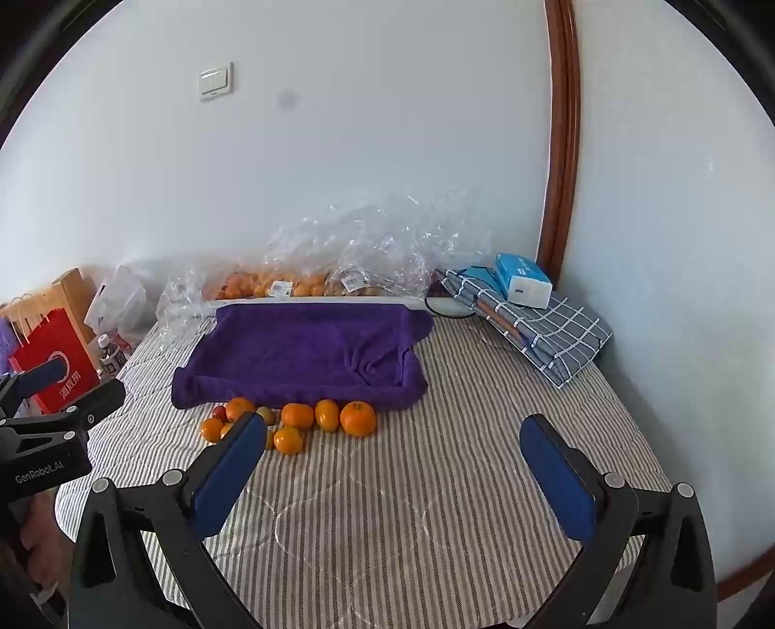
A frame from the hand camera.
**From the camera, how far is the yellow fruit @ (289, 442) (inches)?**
The depth is 12.0 inches.

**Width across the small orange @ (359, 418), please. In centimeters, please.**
Probably around 4.2 centimeters.

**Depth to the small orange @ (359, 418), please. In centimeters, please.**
I'd estimate 32.9 centimeters.

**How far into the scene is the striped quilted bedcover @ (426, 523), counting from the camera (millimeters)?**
251 millimeters, roughly.

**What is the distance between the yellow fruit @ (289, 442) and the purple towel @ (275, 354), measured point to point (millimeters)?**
That's roughly 185 millimeters.

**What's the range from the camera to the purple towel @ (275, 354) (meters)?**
Roughly 0.453 meters.

